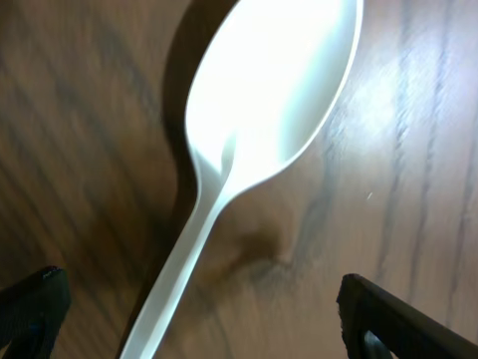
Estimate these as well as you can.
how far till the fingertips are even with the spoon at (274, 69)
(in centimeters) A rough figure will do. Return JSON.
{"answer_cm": 2}
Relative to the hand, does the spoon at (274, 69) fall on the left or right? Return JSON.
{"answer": "right"}
